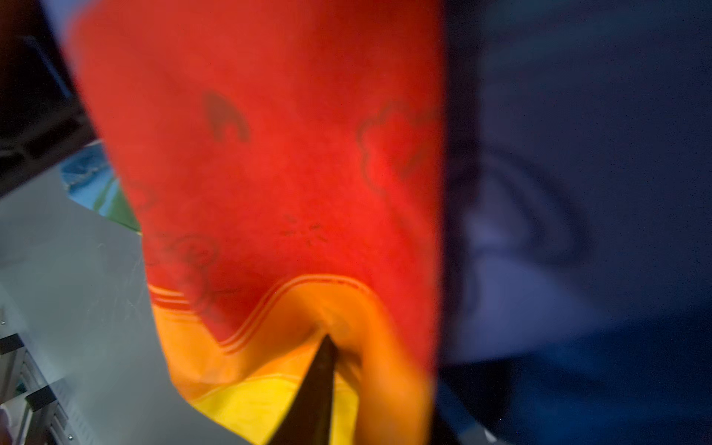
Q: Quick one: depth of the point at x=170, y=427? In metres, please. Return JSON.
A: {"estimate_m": 0.327}
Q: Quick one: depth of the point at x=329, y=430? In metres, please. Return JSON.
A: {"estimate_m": 0.079}
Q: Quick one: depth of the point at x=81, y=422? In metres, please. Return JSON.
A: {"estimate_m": 0.407}
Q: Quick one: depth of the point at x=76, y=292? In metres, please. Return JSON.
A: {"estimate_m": 0.381}
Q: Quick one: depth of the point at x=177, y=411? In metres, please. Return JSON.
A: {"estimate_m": 0.320}
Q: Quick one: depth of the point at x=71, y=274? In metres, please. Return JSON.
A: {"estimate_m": 0.382}
